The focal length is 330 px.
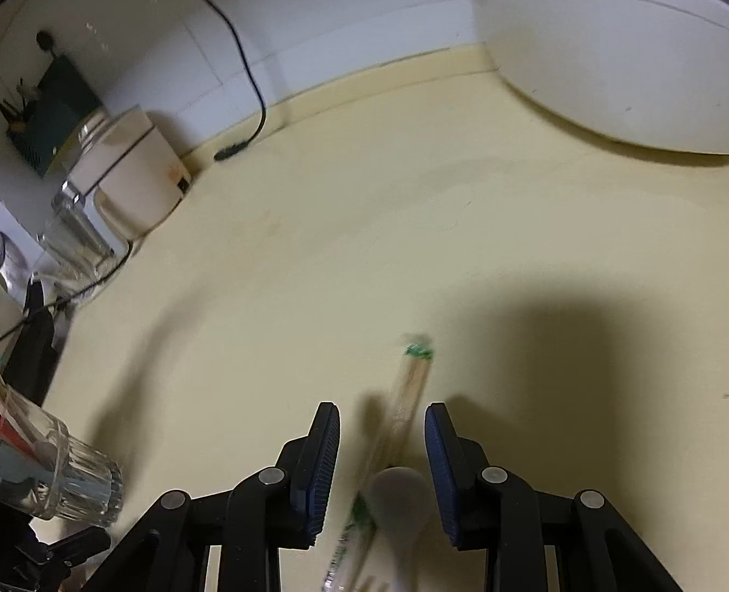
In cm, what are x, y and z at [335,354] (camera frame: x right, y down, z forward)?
(-1.6, 3.2, 17.8)

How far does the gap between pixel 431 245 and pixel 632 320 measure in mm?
125

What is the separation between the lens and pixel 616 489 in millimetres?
85

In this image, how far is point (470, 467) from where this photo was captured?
7.7 cm

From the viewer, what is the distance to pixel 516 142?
24.4cm

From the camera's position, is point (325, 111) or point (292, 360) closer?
point (292, 360)

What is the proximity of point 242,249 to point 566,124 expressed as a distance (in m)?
0.322

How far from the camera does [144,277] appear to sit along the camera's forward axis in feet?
1.179

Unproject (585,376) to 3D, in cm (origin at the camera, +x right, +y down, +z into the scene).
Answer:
(9.6, 3.3, 11.9)

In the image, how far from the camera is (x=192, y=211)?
416 mm

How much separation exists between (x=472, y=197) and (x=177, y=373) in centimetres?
25.2

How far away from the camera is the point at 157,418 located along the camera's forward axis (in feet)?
0.664

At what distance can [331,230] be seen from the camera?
25.0 cm

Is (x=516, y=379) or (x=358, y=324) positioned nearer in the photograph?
(x=516, y=379)

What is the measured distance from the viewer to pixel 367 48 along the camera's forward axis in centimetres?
39.0

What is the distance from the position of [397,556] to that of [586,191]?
239mm

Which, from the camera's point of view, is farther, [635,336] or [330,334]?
[330,334]

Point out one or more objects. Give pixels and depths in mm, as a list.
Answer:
- white spoon (399, 501): 112 mm
- counter (491, 242): 186 mm
